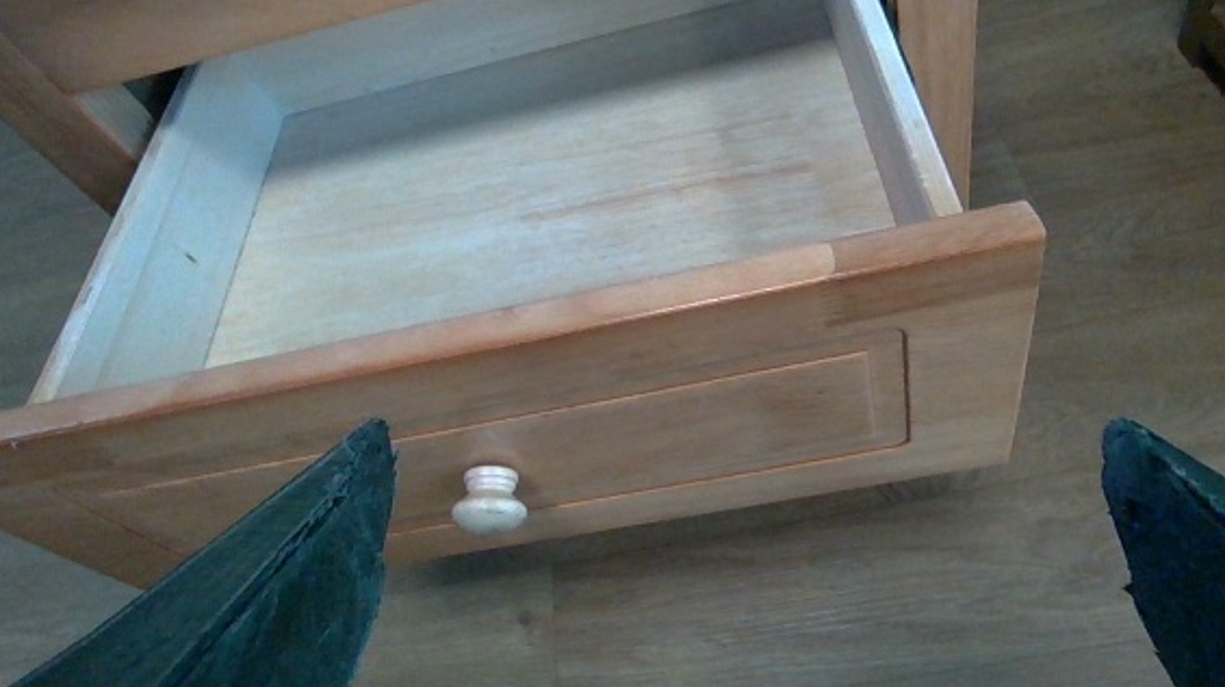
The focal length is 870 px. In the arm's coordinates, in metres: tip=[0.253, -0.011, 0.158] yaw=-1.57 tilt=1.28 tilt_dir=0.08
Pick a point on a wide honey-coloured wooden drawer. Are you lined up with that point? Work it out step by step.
Wide honey-coloured wooden drawer: at (681, 404)
Spot straight below the gripper: below the picture
Error right in the picture: about -0.039 m
Error up in the picture: about 0.096 m
Picture right, in the arm's axes = (cos(yaw), sin(yaw)) = (cos(-1.57), sin(-1.57)) = (0.001, -1.000)
Picture up, in the arm's axes = (-sin(yaw), cos(yaw)) = (1.000, 0.001)
Move = error right * picture right + error up * picture up = -0.039 * (0.001, -1.000) + 0.096 * (1.000, 0.001) = (0.096, 0.039) m
Target = tip + move = (0.253, -0.011) + (0.096, 0.039) = (0.349, 0.028) m
Length of the move = sqrt(0.096^2 + 0.039^2) = 0.104 m
Lined up (within 0.02 m)? 0.104 >= 0.02, so no
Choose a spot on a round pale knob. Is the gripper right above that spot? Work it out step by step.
Round pale knob: at (484, 499)
Spot straight below the gripper: below the picture
Error right in the picture: about -0.109 m
Error up in the picture: about 0.079 m
Picture right, in the arm's axes = (cos(yaw), sin(yaw)) = (cos(-1.57), sin(-1.57)) = (0.001, -1.000)
Picture up, in the arm's axes = (-sin(yaw), cos(yaw)) = (1.000, 0.001)
Move = error right * picture right + error up * picture up = -0.109 * (0.001, -1.000) + 0.079 * (1.000, 0.001) = (0.079, 0.109) m
Target = tip + move = (0.253, -0.011) + (0.079, 0.109) = (0.332, 0.098) m
Length of the move = sqrt(0.079^2 + 0.109^2) = 0.135 m
Lined up (within 0.02 m)? 0.135 >= 0.02, so no
